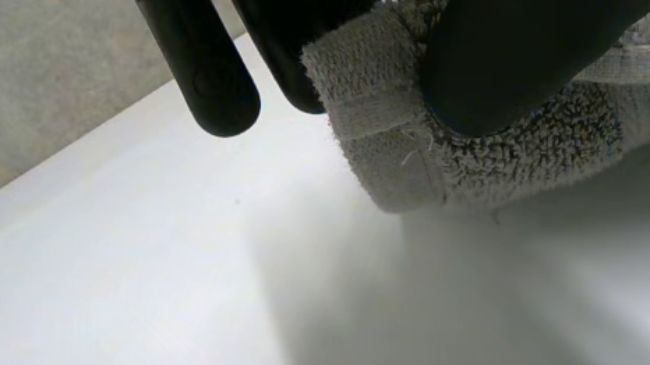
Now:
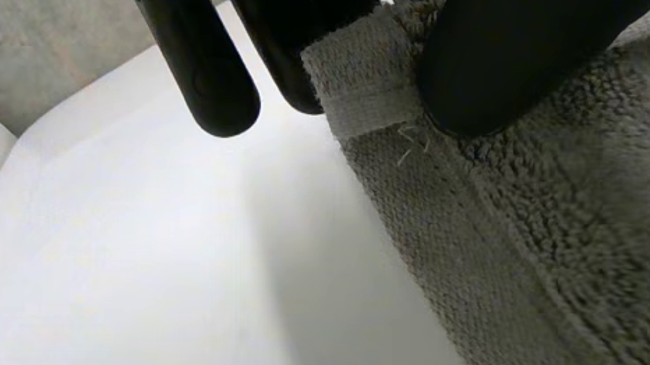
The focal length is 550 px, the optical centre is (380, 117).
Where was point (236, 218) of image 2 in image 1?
[94, 299]
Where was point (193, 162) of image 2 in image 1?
[75, 252]
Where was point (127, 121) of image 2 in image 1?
[34, 217]
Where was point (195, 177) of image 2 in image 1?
[74, 265]
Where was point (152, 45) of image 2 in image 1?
[73, 142]
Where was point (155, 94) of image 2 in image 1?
[63, 189]
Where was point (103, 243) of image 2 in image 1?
out of view
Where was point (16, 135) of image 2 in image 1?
out of view
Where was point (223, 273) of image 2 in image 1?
[72, 346]
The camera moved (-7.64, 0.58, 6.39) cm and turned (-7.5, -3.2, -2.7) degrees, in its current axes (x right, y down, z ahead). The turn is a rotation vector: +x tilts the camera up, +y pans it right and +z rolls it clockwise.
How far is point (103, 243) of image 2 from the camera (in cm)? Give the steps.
Same point in image 1: out of view, so can't triangulate
Estimated depth ≈ 29.1 cm
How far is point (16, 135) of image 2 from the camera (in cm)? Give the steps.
Same point in image 1: out of view, so can't triangulate
Estimated depth ≈ 56.8 cm
